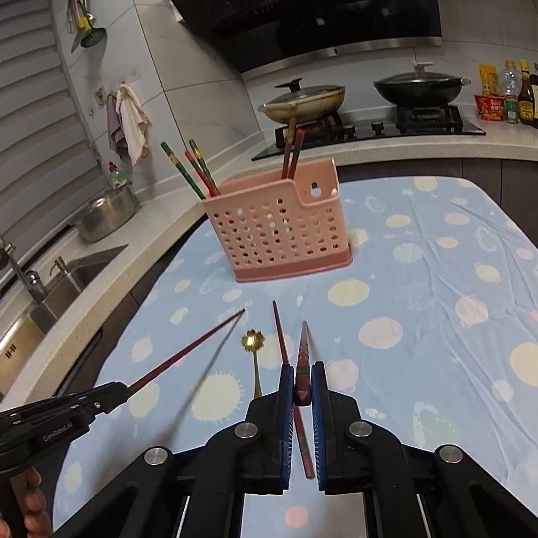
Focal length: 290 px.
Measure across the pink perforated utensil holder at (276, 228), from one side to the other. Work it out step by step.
Real size ≈ 15.9 cm
Edge pixels: (266, 172), (287, 277)
Size in pixels = sqrt((287 - 266)^2 + (277 - 172)^2) = 107 px
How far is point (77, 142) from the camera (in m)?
0.773
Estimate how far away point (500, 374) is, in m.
0.229
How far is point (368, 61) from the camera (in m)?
0.899
